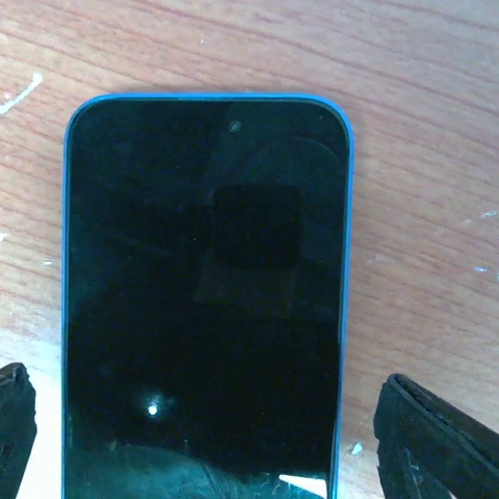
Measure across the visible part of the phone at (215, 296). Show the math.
Actual size ≈ 7.1 cm
Endpoints: (62, 296), (346, 296)
Apparent size = 346 − 62 = 284 px
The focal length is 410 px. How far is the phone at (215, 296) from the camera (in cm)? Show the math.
Depth = focal length × actual size / apparent size = 410 × 7.1 / 284 = 10.2 cm
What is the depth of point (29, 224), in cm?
11.3
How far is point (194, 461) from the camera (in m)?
0.104
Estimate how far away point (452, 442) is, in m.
0.065
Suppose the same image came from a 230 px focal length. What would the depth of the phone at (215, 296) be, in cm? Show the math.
Depth = focal length × actual size / apparent size = 230 × 7.1 / 284 = 5.8 cm
